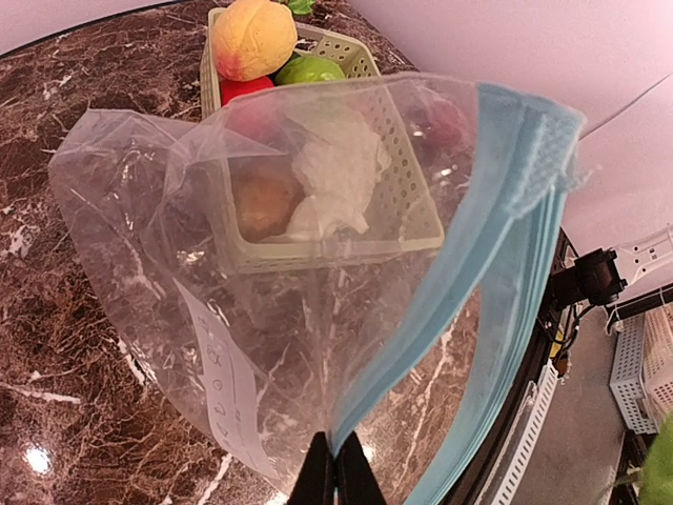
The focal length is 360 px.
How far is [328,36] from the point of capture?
0.390 metres

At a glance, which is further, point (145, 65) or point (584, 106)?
point (584, 106)

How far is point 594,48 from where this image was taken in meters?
0.455

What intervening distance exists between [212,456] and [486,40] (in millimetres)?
786

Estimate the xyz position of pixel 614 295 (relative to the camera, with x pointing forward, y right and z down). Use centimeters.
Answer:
(43.4, 44.5, 6.4)

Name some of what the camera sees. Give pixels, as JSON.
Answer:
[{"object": "bag", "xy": [264, 348]}]

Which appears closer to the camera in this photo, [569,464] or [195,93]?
[195,93]

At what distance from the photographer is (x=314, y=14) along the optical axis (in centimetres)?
55.5

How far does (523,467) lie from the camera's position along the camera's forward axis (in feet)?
1.271

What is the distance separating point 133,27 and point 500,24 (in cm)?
63.5

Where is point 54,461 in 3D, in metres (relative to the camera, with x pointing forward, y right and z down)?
(0.183, -0.204, 0.154)

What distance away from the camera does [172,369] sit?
0.829 ft

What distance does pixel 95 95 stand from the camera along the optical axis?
304mm

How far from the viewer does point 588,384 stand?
0.541 metres

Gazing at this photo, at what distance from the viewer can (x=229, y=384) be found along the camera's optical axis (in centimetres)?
25.6

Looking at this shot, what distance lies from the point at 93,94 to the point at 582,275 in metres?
0.715

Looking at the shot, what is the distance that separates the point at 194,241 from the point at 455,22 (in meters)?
0.670

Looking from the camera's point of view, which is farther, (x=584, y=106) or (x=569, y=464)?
(x=584, y=106)
